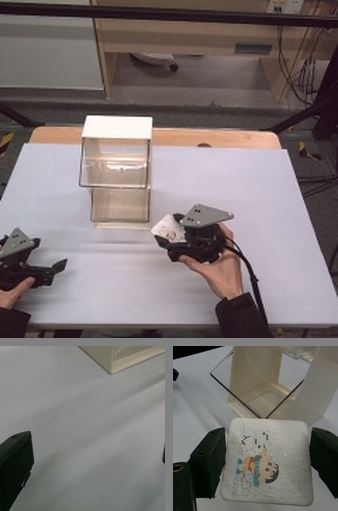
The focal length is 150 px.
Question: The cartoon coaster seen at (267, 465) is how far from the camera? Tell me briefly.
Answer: Close to 0.087 meters.

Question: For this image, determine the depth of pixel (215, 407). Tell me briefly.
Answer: Its depth is about 0.292 meters.

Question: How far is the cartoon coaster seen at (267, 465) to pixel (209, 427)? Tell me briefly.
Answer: Just about 0.192 meters.

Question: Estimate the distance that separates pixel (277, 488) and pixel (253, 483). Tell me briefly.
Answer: About 0.013 meters apart.

